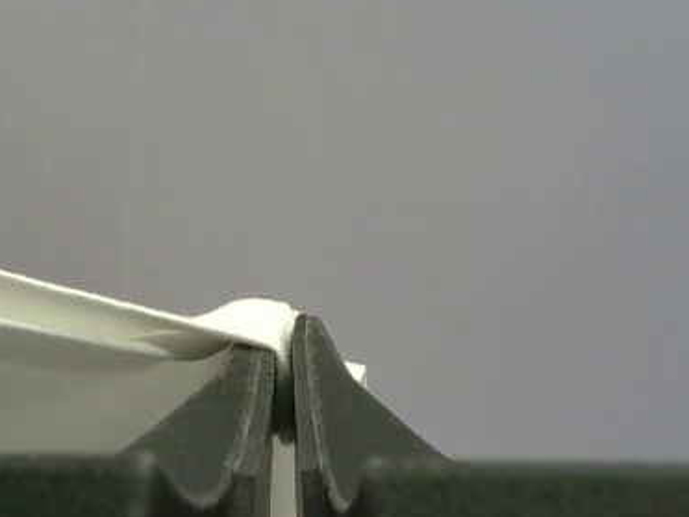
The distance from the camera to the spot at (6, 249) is 36.5 in.
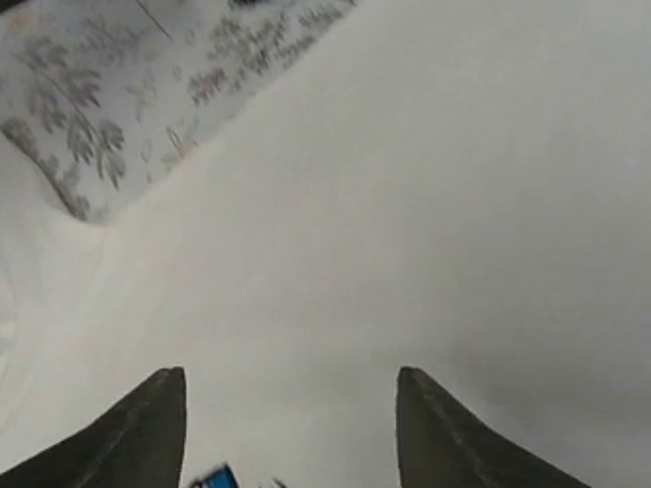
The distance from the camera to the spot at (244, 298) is 10.7 in.
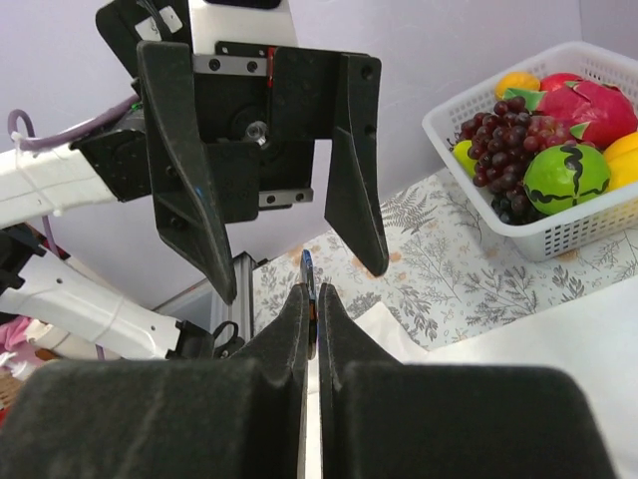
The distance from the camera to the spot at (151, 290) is 34.1 in.
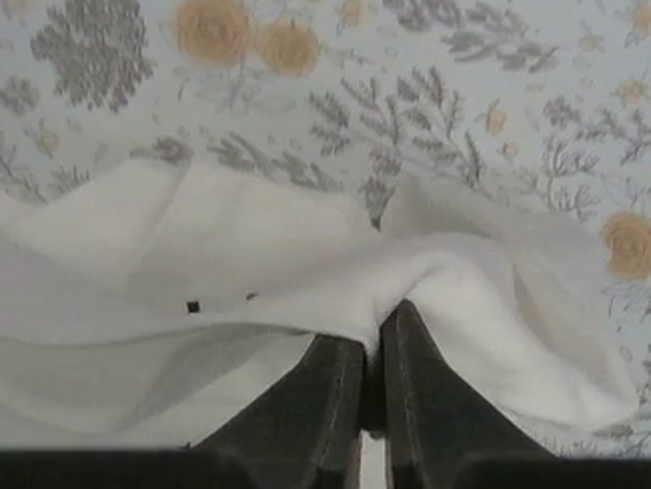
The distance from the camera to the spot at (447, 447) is 3.1 in.
